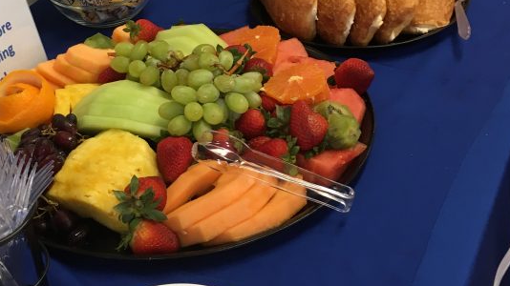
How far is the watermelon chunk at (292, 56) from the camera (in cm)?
127.3
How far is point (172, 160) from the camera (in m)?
1.023
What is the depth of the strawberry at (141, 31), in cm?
127.3
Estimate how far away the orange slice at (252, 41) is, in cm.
127.1
